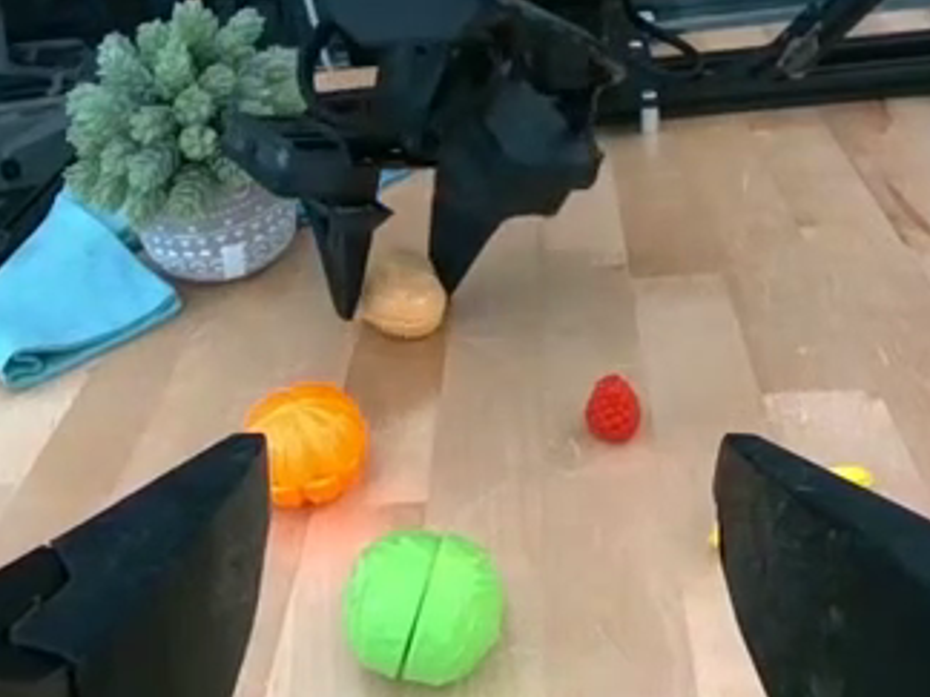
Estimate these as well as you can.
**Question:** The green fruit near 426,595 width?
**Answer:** Something like 5.0 cm.

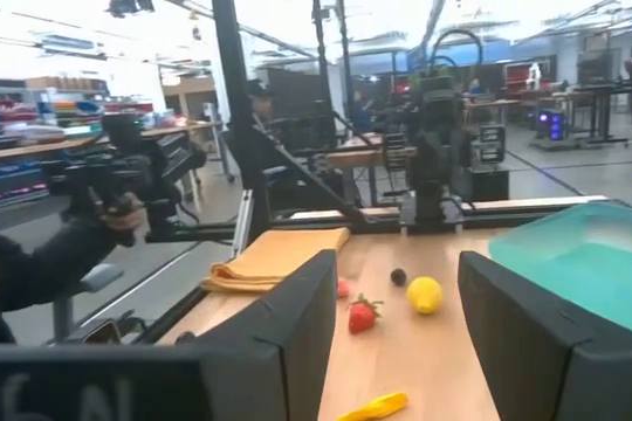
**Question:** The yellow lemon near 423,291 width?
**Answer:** Something like 4.1 cm.

